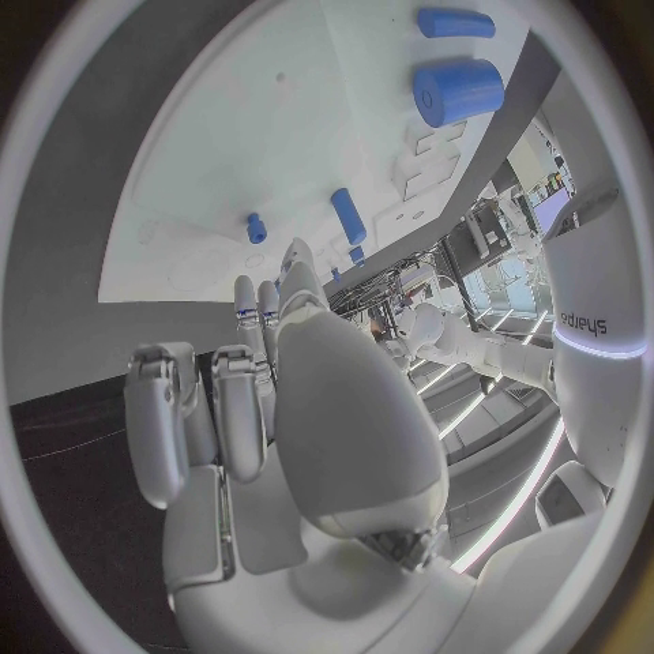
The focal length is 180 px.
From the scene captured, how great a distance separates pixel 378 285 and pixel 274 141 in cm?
69.0

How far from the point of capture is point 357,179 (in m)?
0.142

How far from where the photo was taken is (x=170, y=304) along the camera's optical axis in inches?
6.80

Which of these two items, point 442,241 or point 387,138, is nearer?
point 387,138

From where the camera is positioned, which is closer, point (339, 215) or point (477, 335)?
point (339, 215)

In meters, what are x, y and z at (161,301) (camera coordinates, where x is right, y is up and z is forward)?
(-0.176, 0.022, 0.156)

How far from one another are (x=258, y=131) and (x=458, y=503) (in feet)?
11.162

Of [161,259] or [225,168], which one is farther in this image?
[161,259]

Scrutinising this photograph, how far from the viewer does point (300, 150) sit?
94mm

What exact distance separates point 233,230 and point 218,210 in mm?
25

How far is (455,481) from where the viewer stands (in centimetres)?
204.7

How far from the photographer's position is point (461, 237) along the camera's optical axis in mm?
1065

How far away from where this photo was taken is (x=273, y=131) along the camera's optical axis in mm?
75

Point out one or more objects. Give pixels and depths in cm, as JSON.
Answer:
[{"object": "small peg", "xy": [255, 228], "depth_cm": 12.0}]

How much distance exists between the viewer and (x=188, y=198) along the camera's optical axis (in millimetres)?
83

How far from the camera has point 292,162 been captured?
0.327ft

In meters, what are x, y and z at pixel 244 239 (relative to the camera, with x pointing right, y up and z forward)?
(-0.067, 0.061, 0.145)

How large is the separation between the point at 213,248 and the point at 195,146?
0.086m
